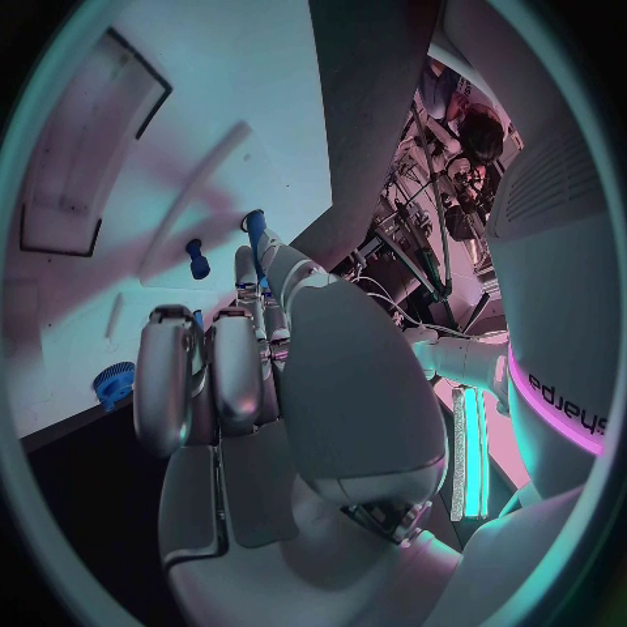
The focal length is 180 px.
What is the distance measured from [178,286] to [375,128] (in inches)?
9.30

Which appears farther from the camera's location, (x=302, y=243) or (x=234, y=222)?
(x=302, y=243)

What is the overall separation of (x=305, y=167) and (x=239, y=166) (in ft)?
0.22

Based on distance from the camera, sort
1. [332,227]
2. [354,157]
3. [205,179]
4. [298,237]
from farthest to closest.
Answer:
[332,227] → [298,237] → [354,157] → [205,179]

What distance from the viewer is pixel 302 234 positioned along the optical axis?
250mm

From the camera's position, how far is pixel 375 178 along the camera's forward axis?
24.6 cm

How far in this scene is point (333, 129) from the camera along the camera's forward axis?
0.12 metres

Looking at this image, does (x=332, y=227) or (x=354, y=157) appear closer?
(x=354, y=157)

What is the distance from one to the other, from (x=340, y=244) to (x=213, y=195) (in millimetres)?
384

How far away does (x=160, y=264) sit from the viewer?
0.323 ft

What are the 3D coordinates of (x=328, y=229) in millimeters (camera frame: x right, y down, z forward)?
(36, -120, 302)

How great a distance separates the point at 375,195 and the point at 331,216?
130 mm

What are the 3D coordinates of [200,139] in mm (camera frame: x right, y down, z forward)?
(-54, -70, 62)

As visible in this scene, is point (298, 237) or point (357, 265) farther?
point (357, 265)

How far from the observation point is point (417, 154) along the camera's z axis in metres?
1.59

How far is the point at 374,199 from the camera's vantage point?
325mm

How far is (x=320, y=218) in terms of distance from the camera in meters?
0.24

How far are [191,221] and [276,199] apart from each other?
0.08 meters

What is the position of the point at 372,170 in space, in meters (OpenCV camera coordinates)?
(0.096, -0.170, 0.219)

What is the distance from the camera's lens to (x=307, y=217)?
8.42 inches

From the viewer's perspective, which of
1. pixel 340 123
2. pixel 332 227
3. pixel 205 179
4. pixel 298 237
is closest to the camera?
pixel 205 179

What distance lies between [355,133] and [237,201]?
0.419 ft

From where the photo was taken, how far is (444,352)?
14.67 inches
